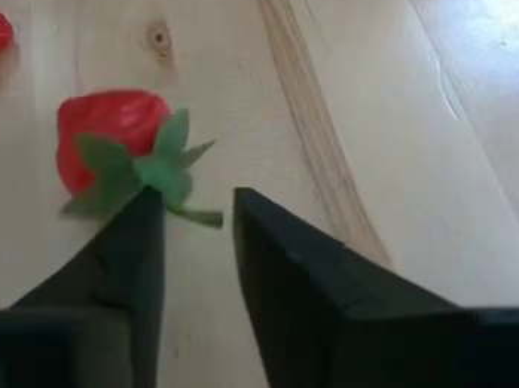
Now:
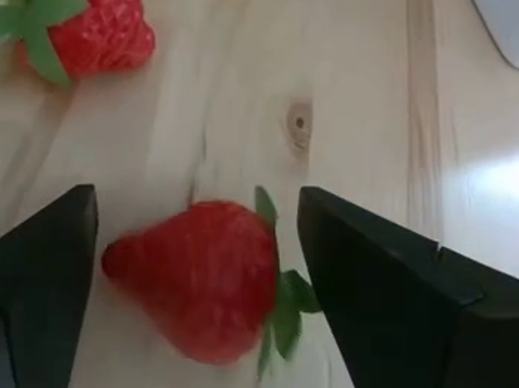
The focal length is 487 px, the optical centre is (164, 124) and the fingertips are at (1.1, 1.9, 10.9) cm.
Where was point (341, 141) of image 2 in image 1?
[200, 39]
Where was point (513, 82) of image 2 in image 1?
out of view
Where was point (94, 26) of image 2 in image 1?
out of view
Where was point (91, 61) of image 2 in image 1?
out of view
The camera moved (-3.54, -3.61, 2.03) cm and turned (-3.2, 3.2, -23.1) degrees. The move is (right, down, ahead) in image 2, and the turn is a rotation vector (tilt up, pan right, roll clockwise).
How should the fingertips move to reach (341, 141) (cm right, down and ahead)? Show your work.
Match in image 1: (200, 39)
Lens distortion: small
Corrected for the turn = (200, 39) rotated by (3.2, -3.2, 23.1) degrees = (210, 28)
Disparity in x = 210 − 341 = -131 px
Pixels from centre = 210 − 164 = 46 px
Depth = (focal length × move right − pixels from centre × move ahead) ÷ disparity = (487 × (-3.54) − 46 × 2.03) ÷ (-131) = (-1723.98 − 93.38) ÷ (-131) = -1817.36 ÷ (-131) = 13.9 cm
Right of the camera = (x − centre x) × depth ÷ focal length = (341 − 164) × 13.9 ÷ 487 = 5.1 cm
Down from the camera = (y − centre y) × depth ÷ focal length = (141 − 124) × 13.9 ÷ 487 = 0.5 cm
From the fingertips = (right, down, depth) − fingertips = (5.1, 0.5, 13.9) − (1.1, 1.9, 10.9) = (4.0, -1.4, 3.0) cm
Between the fingers? no
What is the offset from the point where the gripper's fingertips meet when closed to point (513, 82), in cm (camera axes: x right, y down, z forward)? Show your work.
Match in image 1: out of view, so can't triangulate
Depth ≈ 16.7 cm
Right of the camera = (x − centre x) × depth ÷ focal length = (513 − 164) × 16.7 ÷ 487 = 12.0 cm
Down from the camera = (y − centre y) × depth ÷ focal length = (82 − 124) × 16.7 ÷ 487 = -1.4 cm
From the fingertips = (right, down, depth) − fingertips = (12.0, -1.4, 16.7) − (1.1, 1.9, 10.9) = (10.9, -3.3, 5.8) cm
Between the fingers? no
